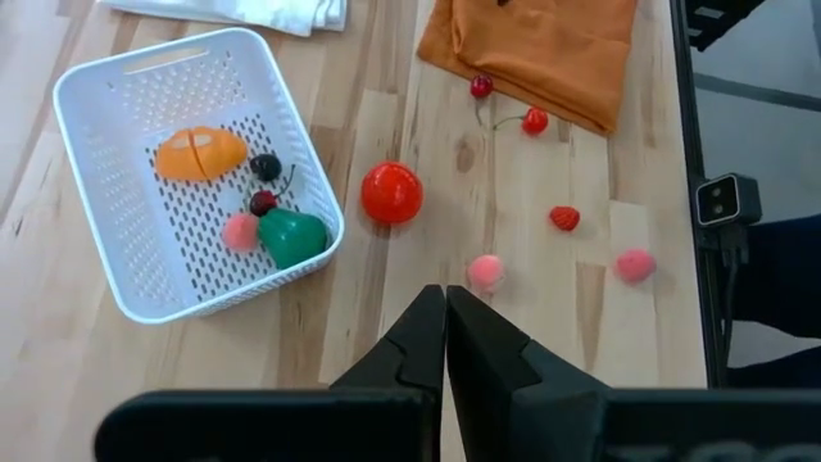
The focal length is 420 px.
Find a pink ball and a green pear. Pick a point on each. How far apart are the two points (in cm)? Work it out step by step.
Pink ball: at (636, 262), depth ≈ 39.2 cm
Green pear: at (291, 231), depth ≈ 32.5 cm
Offset across the image ≈ 30.8 cm
Depth offset = 39.2 − 32.5 = 6.7 cm
Distance = √(offset across the image² + depth offset²) = √(30.8² + 6.7²) = 31.5 cm
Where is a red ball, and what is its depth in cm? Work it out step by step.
Pixel: (391, 185)
Opposite edges: (361, 193), (422, 193)
Span in the image = 422 − 361 = 61 px
Physical span ≈ 5.3 cm
Depth = focal length × physical span / span in the image = 420 × 5.3 / 61 = 36.5 cm
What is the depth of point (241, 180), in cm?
36.9
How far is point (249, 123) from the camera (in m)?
0.384
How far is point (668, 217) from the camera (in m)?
0.435
